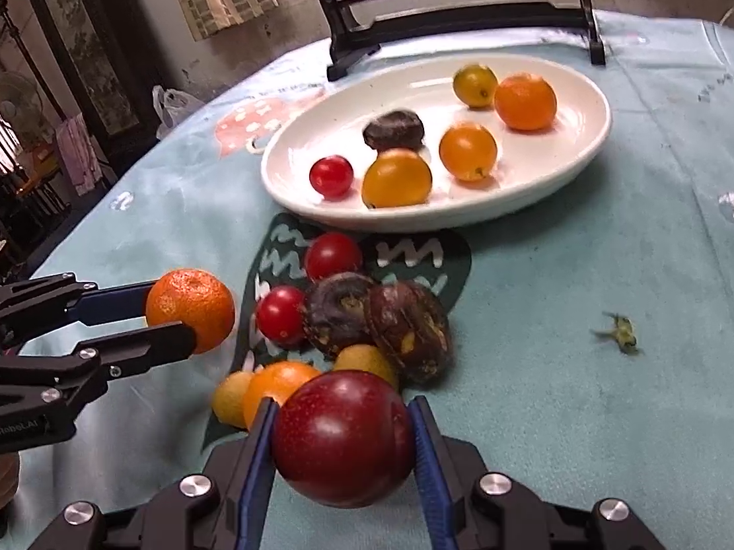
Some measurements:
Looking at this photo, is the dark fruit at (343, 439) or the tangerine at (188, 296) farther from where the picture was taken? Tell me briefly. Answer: The tangerine lies farther out.
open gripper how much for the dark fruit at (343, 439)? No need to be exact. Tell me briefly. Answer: Just about 4 cm.
